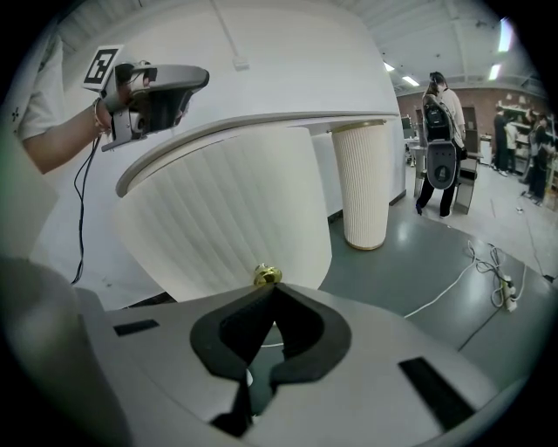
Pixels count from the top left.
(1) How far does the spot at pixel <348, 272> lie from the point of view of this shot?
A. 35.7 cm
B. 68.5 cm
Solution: B. 68.5 cm
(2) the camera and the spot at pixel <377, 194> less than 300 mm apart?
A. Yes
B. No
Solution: B. No
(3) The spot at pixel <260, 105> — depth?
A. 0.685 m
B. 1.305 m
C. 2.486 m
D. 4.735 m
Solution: A. 0.685 m
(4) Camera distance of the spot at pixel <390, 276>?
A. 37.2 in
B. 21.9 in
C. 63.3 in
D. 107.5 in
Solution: B. 21.9 in
